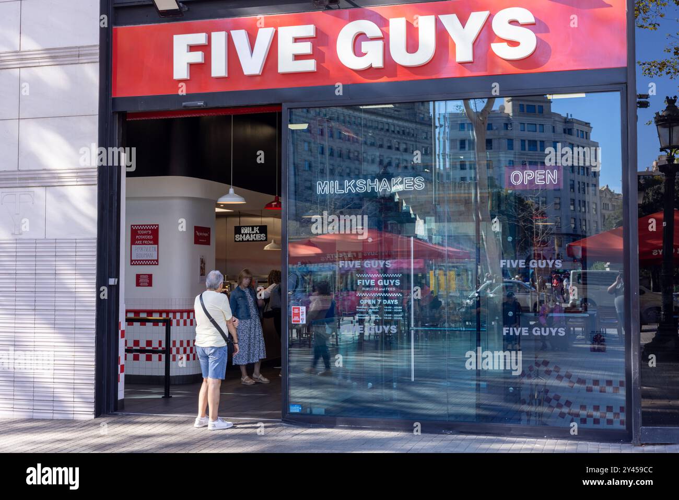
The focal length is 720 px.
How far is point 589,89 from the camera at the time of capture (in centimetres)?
742

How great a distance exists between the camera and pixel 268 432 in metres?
7.80

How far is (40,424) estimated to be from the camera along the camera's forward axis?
8.41 metres

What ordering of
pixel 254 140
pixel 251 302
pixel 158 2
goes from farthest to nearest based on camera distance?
pixel 254 140 > pixel 251 302 > pixel 158 2

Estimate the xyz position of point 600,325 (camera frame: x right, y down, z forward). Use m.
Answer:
(2.66, 0.76, 7.33)

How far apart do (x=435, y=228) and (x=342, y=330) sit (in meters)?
1.55

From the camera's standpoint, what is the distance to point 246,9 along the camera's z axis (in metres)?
8.40

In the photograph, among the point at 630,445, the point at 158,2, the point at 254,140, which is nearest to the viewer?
the point at 630,445

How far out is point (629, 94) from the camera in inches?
287

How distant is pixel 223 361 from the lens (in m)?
8.01

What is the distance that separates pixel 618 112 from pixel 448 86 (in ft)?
5.77

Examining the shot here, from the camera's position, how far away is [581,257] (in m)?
7.40

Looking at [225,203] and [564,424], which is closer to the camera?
[564,424]

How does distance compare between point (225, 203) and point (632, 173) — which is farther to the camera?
point (225, 203)

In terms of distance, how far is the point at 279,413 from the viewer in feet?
28.9

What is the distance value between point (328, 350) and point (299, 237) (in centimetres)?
133

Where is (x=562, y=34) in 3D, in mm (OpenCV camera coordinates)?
(2310, -2231, 7480)

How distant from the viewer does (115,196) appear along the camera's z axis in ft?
28.9

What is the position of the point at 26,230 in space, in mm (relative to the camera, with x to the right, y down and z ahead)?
(-3889, -240, 8961)

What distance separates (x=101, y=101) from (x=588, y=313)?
6.15m

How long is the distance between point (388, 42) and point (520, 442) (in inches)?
176

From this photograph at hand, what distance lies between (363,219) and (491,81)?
2031 millimetres

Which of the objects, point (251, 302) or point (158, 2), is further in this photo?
point (251, 302)
